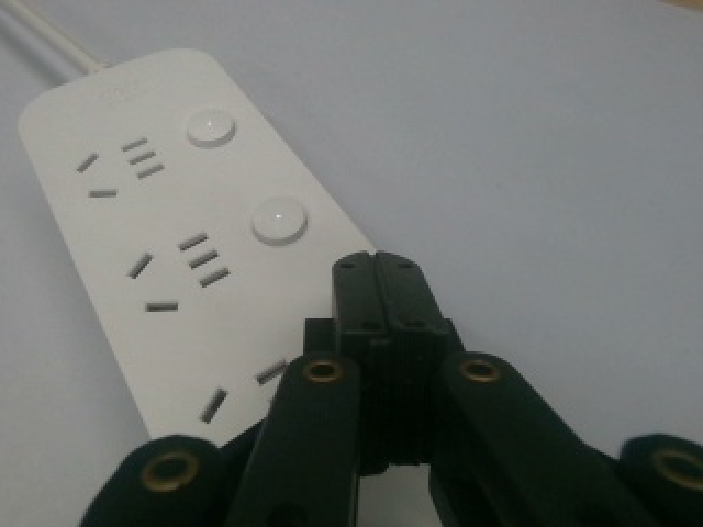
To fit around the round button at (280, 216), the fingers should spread 1.4 centimeters.
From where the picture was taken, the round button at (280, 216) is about 12.6 centimeters away.
